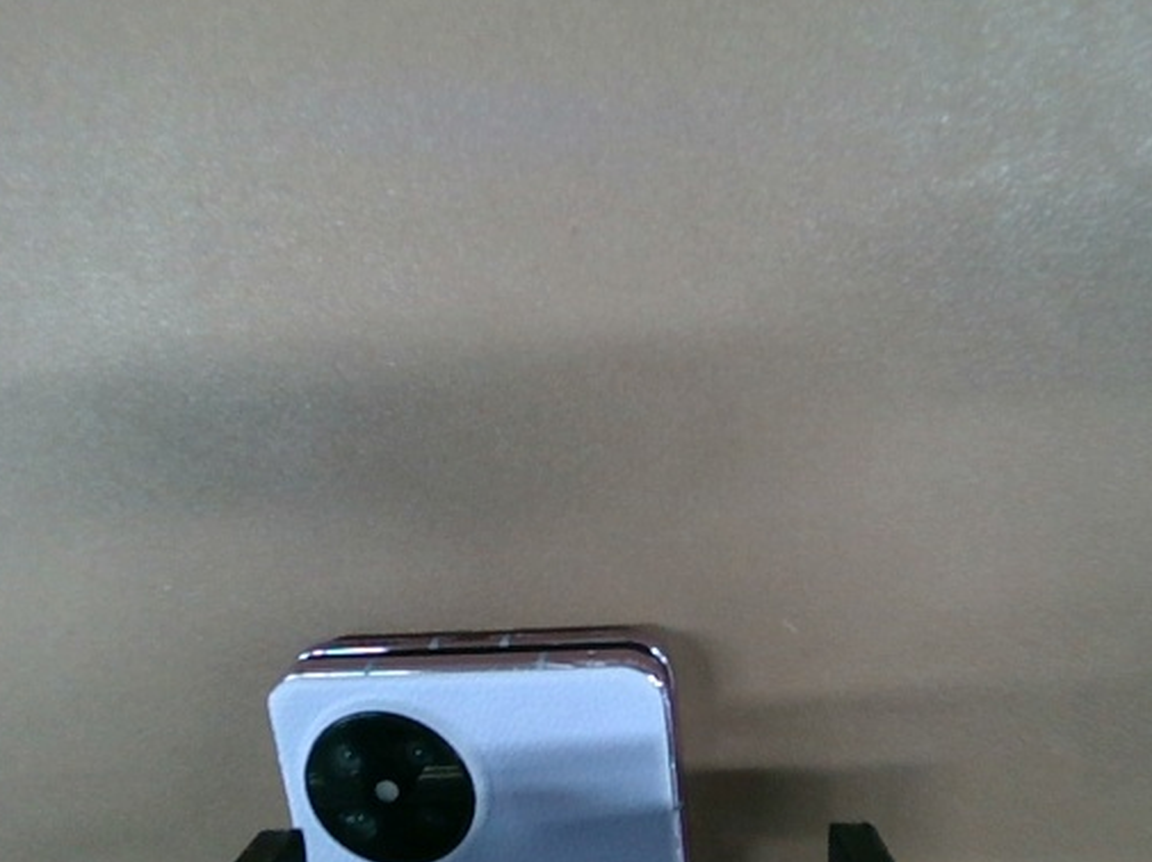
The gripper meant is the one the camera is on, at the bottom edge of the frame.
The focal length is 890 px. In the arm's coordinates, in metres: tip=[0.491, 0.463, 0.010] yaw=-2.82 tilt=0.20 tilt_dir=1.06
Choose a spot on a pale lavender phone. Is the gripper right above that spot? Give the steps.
Pale lavender phone: at (491, 847)
Going straight down, the gripper lands at: (569, 842)
Offset right in the image: about -0.013 m
Offset up in the image: about 0.002 m
Image right, in the arm's axes = (cos(yaw), sin(yaw)) = (cos(-2.82), sin(-2.82)) = (-0.949, -0.316)
Image up, in the arm's axes = (-sin(yaw), cos(yaw)) = (0.316, -0.949)
Move = offset right * image right + offset up * image up = -0.013 * (-0.949, -0.316) + 0.002 * (0.316, -0.949) = (0.013, 0.002) m
Target = tip + move = (0.491, 0.463) + (0.013, 0.002) = (0.504, 0.465) m
Length of the move = sqrt(0.013^2 + 0.002^2) = 0.013 m
Lined up (within 0.02 m)? 0.013 < 0.02, so yes
